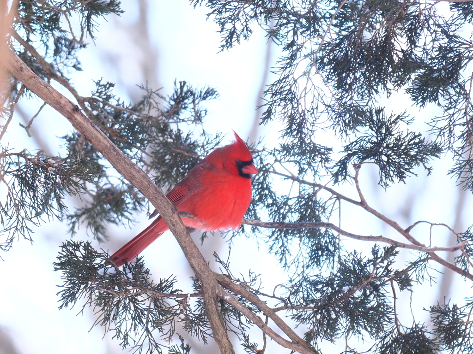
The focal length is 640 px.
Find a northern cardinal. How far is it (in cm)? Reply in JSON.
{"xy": [204, 197], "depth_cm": 73.9}
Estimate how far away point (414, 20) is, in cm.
64.1
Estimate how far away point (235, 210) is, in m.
0.729
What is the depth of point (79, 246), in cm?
62.6
